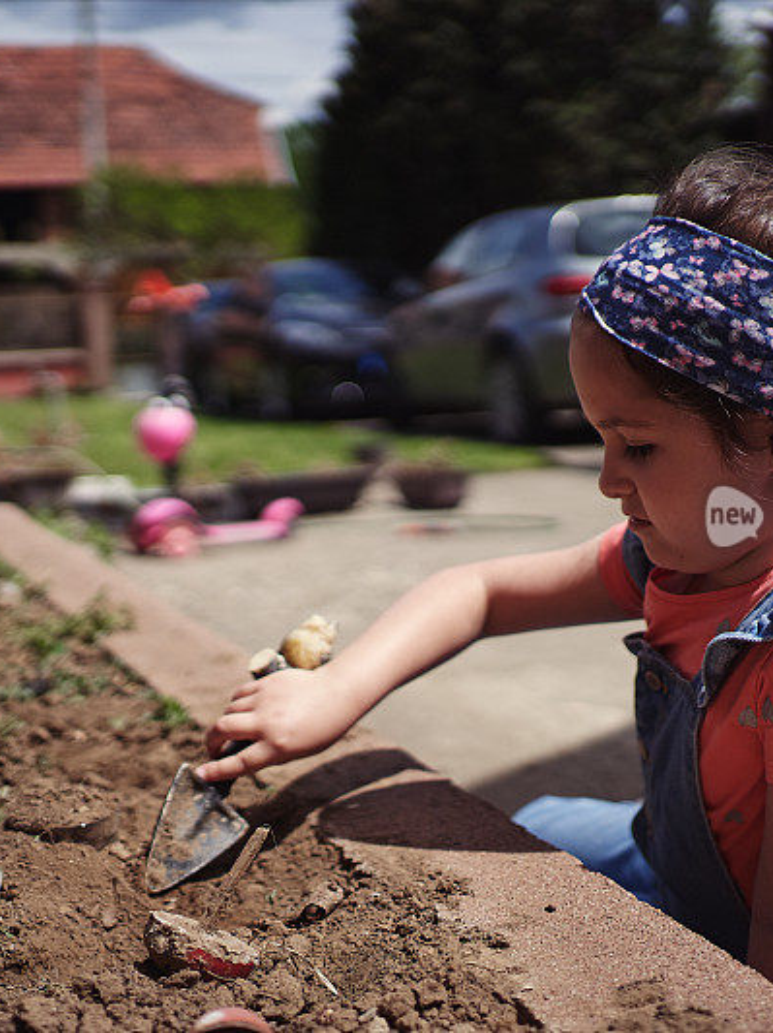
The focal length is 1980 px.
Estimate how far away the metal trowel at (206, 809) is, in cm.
86.0
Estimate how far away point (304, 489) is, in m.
4.52
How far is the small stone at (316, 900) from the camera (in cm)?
81.4
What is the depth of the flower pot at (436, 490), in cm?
470.5
